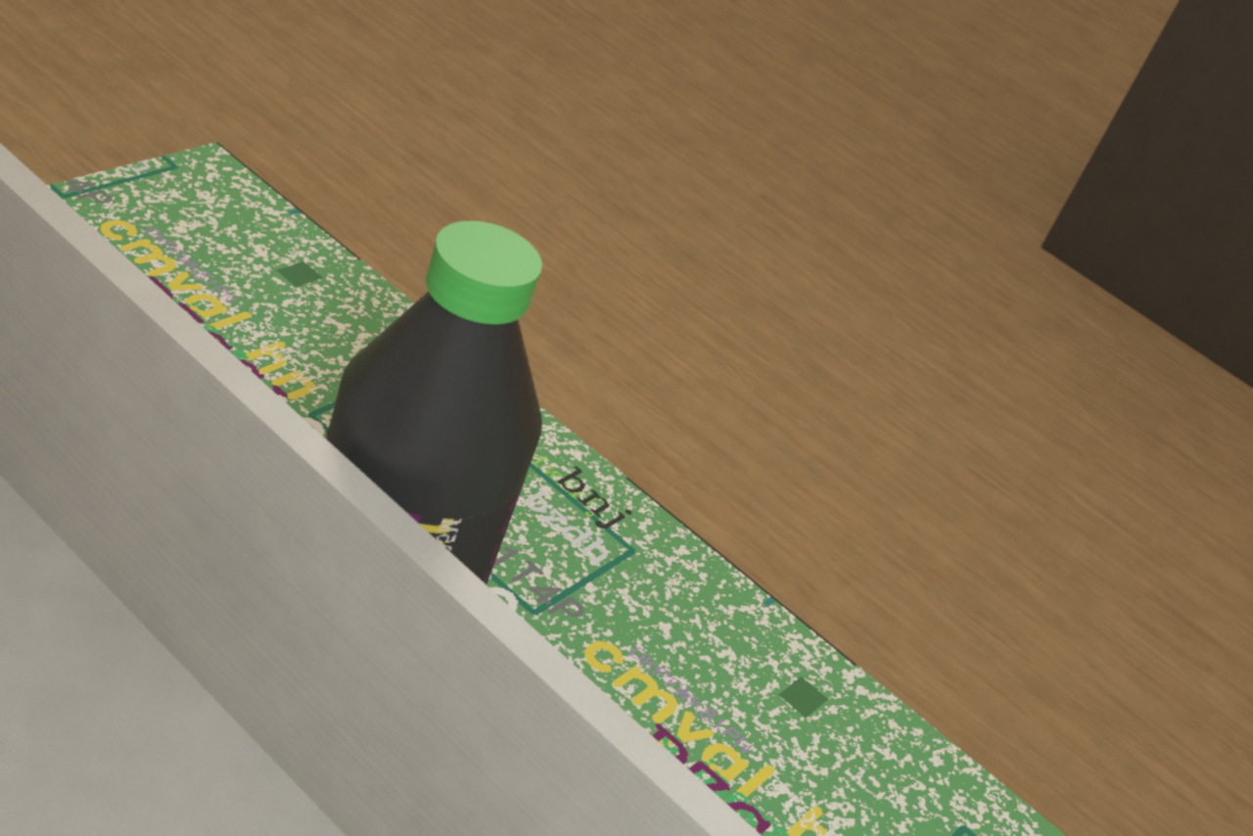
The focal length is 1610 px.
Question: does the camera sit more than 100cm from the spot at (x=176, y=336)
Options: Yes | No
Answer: No

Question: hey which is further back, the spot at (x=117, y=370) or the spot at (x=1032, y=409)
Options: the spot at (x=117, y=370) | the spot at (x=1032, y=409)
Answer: the spot at (x=1032, y=409)

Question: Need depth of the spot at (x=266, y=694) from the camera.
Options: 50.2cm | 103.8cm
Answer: 50.2cm

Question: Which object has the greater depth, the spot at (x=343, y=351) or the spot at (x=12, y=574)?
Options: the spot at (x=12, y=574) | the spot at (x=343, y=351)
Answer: the spot at (x=343, y=351)

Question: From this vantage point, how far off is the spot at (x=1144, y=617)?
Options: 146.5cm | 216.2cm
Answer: 216.2cm

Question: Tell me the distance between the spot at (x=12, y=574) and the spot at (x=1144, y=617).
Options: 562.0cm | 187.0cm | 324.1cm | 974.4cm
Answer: 187.0cm

